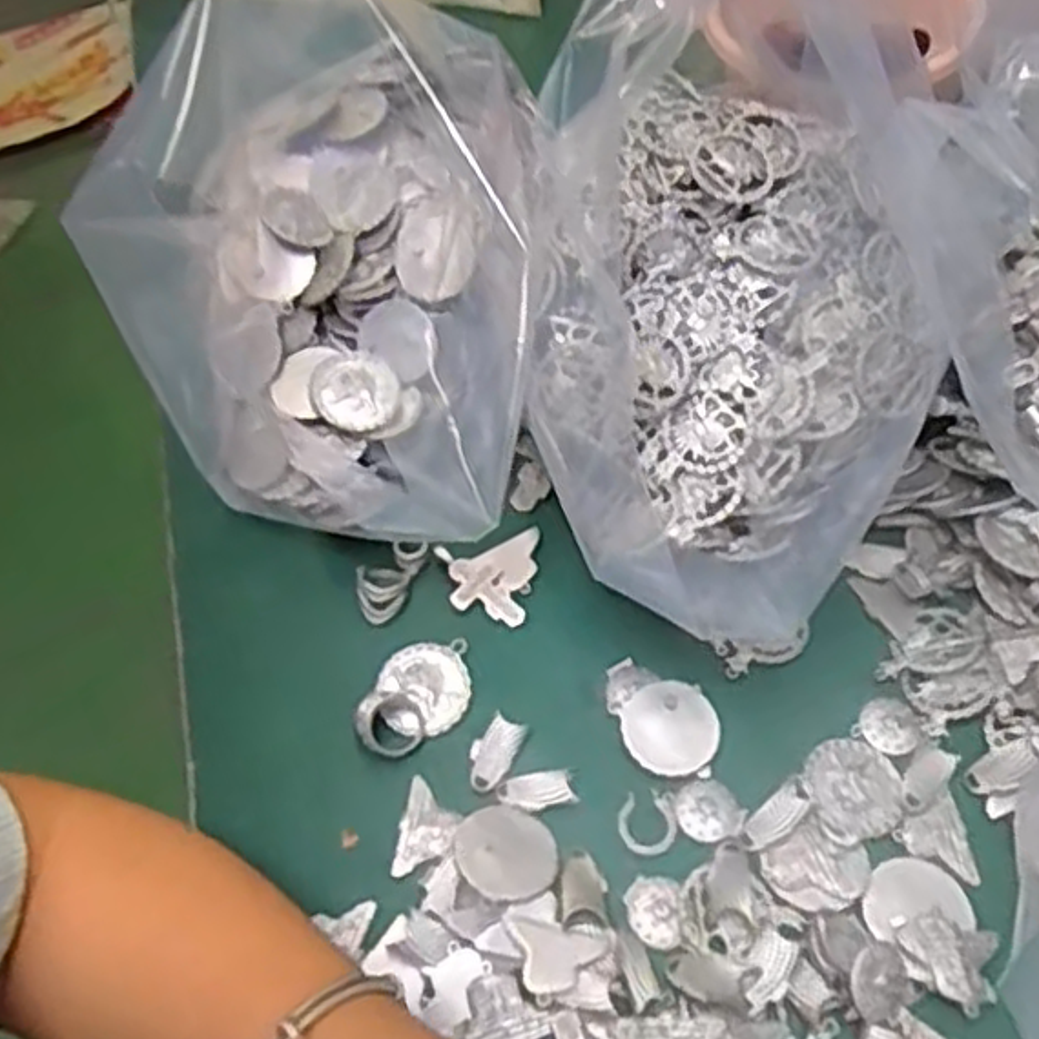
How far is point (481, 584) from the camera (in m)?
0.455
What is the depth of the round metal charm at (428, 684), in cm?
42.8
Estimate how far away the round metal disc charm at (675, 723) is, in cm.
41.4
